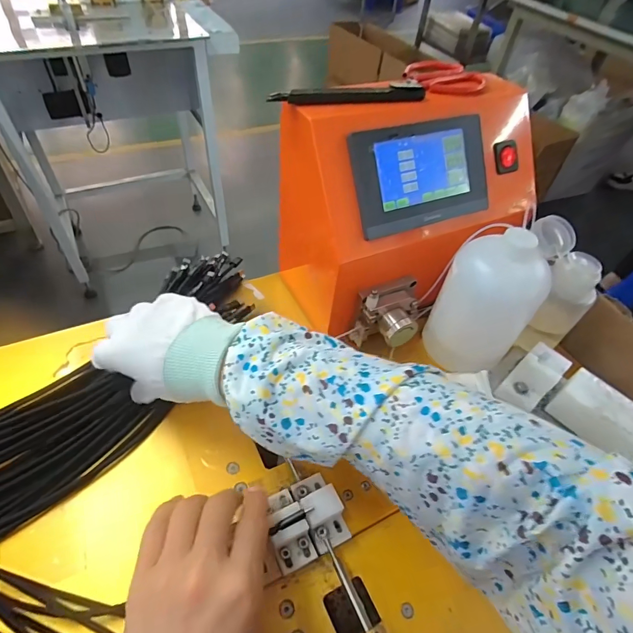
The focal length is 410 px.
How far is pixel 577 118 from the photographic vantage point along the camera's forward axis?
1.746m

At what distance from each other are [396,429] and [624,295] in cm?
166.5

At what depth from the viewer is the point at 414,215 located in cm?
35.7

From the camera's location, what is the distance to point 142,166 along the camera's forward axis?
2.187 m

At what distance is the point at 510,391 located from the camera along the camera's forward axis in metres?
0.364

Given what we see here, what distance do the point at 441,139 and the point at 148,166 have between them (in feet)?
7.208

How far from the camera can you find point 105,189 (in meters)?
1.582

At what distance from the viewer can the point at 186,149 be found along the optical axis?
1509 mm

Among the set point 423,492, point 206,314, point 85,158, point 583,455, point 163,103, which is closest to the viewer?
point 583,455

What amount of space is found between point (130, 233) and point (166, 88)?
66.3 cm

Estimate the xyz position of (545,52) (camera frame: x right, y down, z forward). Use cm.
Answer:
(99.8, -114.9, 176.5)

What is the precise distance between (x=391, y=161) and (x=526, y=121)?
0.163 metres

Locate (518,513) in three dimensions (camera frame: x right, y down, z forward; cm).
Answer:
(9.7, 9.5, 19.5)

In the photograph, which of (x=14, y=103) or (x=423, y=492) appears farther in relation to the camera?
(x=14, y=103)

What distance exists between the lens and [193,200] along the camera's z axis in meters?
1.692

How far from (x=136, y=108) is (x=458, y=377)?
1342 millimetres

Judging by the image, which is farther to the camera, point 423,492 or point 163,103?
point 163,103

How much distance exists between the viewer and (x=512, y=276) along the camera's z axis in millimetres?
329

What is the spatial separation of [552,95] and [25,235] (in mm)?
2286

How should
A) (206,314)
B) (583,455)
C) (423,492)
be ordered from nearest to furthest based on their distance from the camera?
(583,455), (423,492), (206,314)

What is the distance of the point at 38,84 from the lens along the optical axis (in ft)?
3.589

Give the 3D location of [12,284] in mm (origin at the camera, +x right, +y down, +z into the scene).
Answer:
(-1107, -116, 1475)

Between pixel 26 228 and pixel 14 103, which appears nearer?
pixel 14 103
